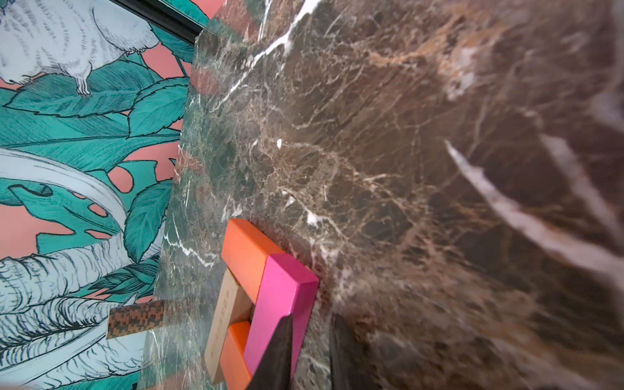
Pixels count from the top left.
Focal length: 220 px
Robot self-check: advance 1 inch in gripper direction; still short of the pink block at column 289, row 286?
Nope.
